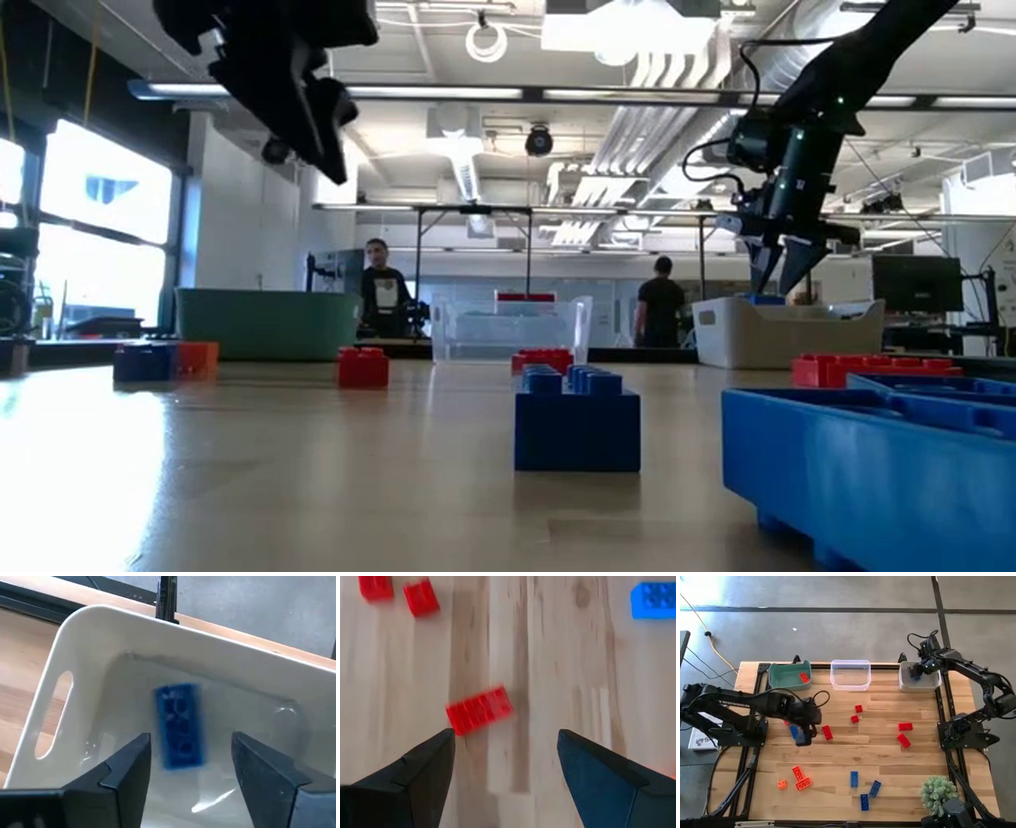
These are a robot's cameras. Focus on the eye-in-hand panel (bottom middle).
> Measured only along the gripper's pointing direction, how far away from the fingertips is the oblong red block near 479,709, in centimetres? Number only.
12.7
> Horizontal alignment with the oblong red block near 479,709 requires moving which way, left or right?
left
